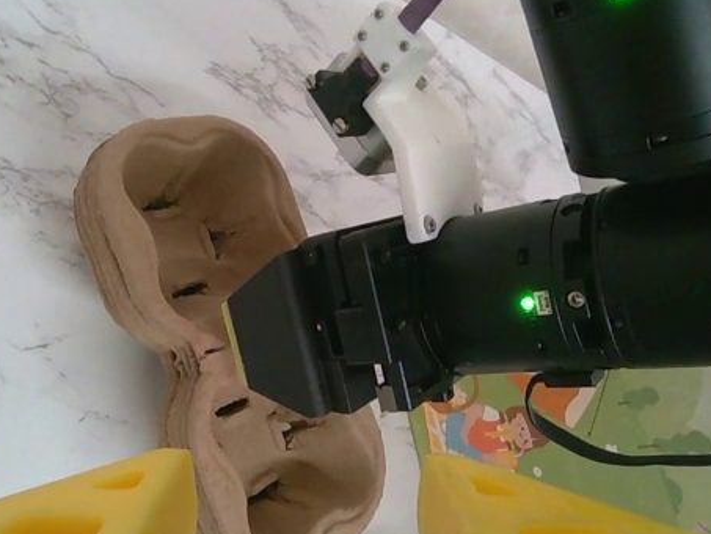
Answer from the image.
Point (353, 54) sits 21 centimeters from the camera.
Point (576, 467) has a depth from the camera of 37 centimeters.
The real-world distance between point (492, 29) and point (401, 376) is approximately 60 centimeters.
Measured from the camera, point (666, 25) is 14 centimeters away.
